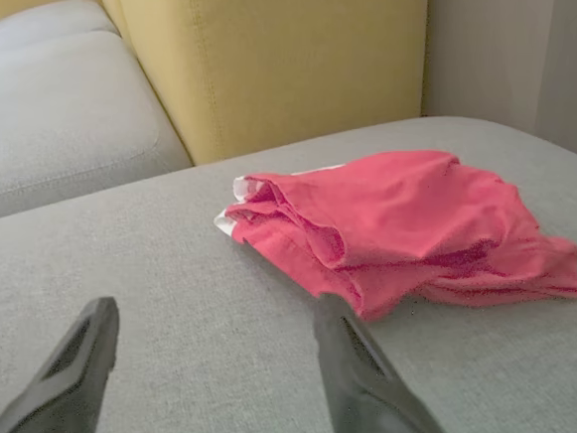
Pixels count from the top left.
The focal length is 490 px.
nearer the camera? point 262,289 or point 109,55

Point 262,289.

How much farther off is point 203,78 than point 186,346? I need it in centimeters. No need to be exact. Say it as you would aloud.

Thirty-four centimetres.

Please tell me the depth of point 473,329 as seen from the camera. I need it in centimeters. No need to be exact. Say it as you would aloud.

Twenty-seven centimetres.

Please compute the straight-line distance between point 34,177 and point 473,329. I need it in centimeters. No need to be exact. Say it as you would aloud.

Fifty-seven centimetres.

Estimate depth: point 547,128. I need it in centimeters. No need to be exact. Say it as you would aloud.

Fifty-nine centimetres.

Work out how far point 34,177 is from the camera's viewpoint. I need it in centimeters. No need to be exact. Say it as you would aloud.

Sixty-two centimetres.

